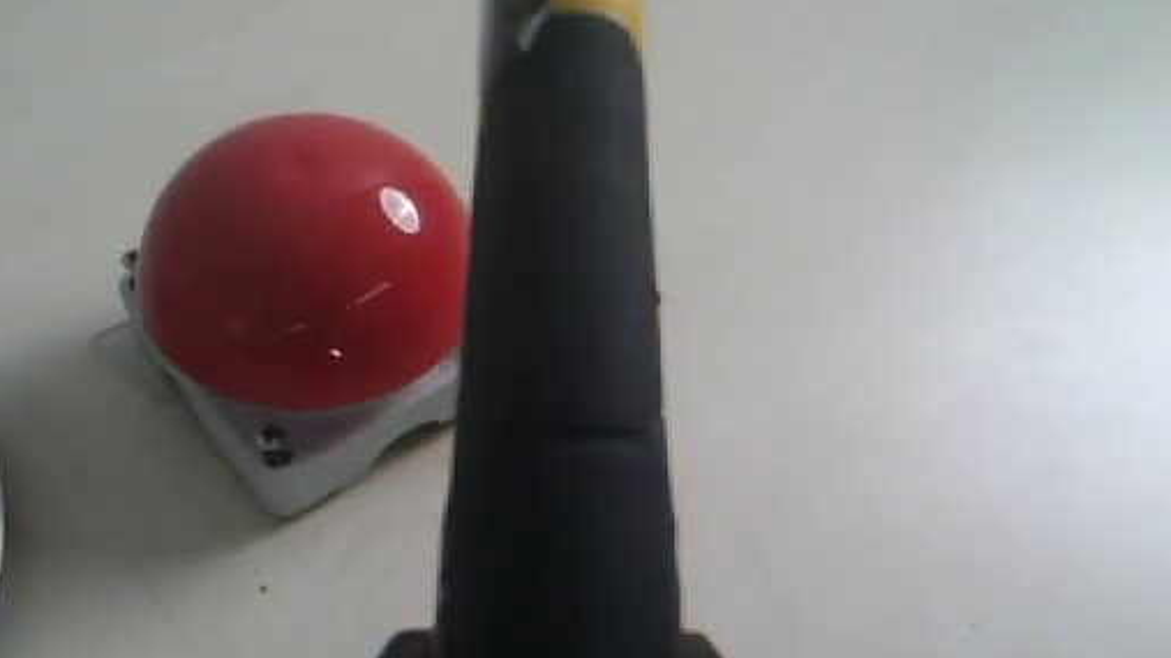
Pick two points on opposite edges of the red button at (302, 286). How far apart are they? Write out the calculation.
Physical size ≈ 7.7 cm
Endpoints: (302, 116), (302, 409)
Size in pixels = 409 − 116 = 293 px
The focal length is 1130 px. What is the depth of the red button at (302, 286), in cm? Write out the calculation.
Distance = focal length × physical size ÷ size in pixels = 1130 × 7.7 ÷ 293 = 29.7 cm
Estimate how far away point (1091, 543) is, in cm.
34.6
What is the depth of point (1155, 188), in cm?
44.5
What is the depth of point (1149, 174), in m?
0.449
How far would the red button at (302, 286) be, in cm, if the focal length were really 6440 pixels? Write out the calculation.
Distance = focal length × physical size ÷ size in pixels = 6440 × 7.7 ÷ 293 = 169.2 cm
